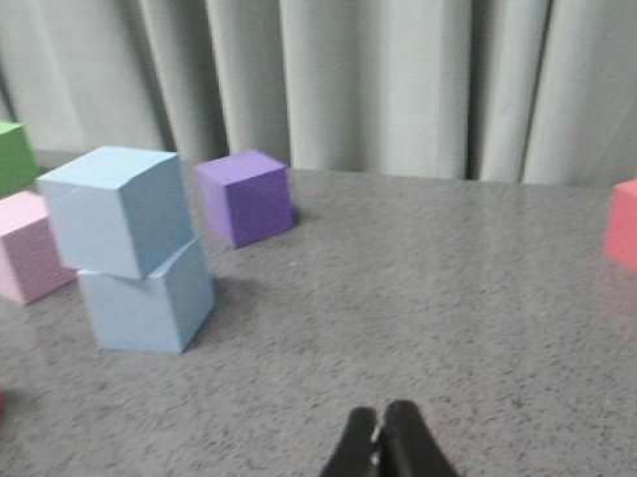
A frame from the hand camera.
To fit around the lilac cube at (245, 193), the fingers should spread 0.08 m.
